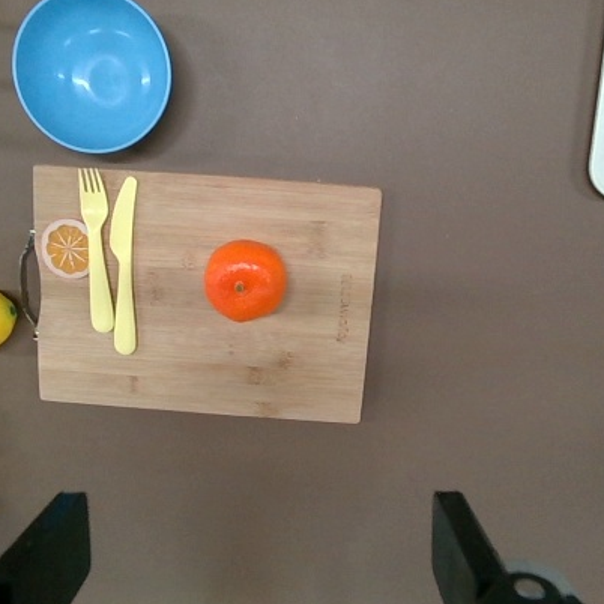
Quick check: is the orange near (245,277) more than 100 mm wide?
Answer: no
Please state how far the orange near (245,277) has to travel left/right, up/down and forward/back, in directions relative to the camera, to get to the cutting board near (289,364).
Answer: 36 mm right, then 86 mm down, then 76 mm forward
